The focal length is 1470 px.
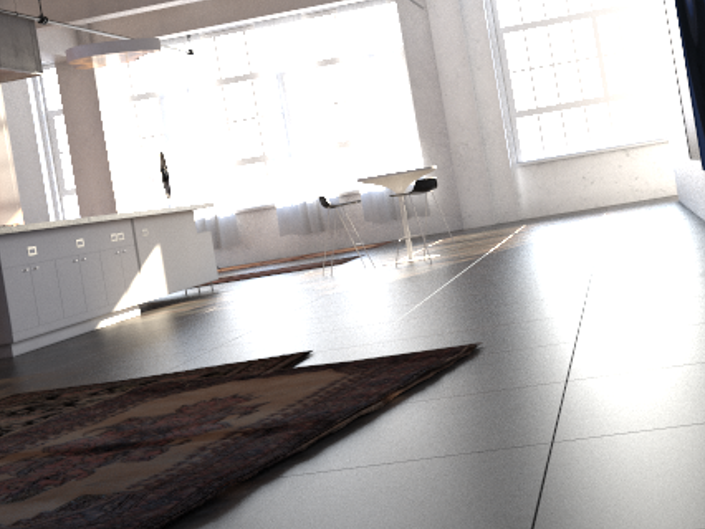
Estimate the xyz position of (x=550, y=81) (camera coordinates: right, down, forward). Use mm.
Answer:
(3055, -2833, 22651)

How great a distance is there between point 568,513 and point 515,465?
0.61m

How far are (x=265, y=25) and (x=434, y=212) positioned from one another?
4001mm

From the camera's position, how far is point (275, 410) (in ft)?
17.4

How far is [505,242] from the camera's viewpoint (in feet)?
53.0

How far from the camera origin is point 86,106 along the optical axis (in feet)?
68.1

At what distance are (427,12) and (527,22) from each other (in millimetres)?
1545

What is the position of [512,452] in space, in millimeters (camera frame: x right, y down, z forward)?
(428, 503, 3972)

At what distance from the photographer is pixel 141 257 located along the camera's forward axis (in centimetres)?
1386

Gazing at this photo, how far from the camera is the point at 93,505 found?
3.99 m

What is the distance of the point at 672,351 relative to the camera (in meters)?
5.40

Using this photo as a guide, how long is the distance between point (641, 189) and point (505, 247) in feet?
26.1

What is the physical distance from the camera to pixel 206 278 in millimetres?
15834

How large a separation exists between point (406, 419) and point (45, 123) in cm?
1998

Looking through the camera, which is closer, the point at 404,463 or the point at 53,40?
the point at 404,463

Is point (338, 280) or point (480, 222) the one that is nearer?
point (338, 280)

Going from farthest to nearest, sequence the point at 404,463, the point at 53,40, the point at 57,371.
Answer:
the point at 53,40
the point at 57,371
the point at 404,463

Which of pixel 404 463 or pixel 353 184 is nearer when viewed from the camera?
pixel 404 463

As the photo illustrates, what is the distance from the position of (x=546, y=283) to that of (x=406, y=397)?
14.1 ft

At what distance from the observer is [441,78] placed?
22543mm

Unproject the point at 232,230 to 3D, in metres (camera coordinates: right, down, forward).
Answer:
(-1.91, -0.54, 23.21)

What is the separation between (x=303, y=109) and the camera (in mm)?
23076

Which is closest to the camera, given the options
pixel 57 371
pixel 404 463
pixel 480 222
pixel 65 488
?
pixel 404 463
